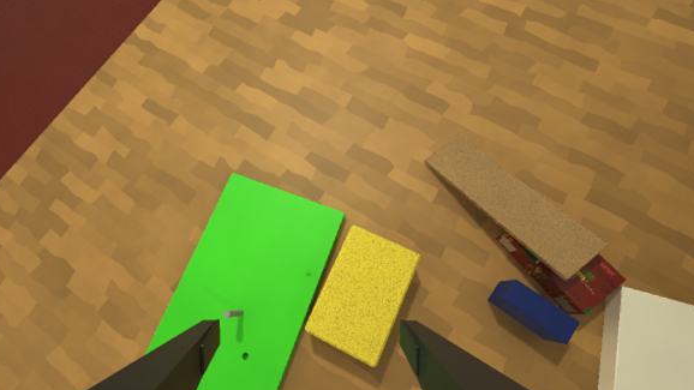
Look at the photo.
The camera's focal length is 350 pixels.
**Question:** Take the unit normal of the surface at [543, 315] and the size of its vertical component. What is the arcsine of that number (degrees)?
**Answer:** 90

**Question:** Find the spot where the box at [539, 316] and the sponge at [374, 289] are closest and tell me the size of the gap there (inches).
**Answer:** 3

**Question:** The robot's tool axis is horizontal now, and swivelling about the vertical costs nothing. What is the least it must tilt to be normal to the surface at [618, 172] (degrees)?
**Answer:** 90

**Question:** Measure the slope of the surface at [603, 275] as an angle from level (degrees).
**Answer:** 0

